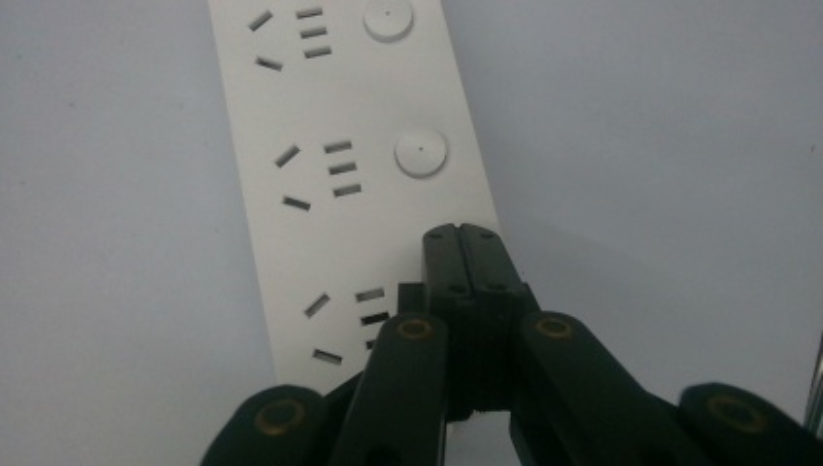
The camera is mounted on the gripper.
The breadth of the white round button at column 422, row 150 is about 14 mm.
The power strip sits 117 mm from the camera.
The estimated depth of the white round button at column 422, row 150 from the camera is 117 mm.
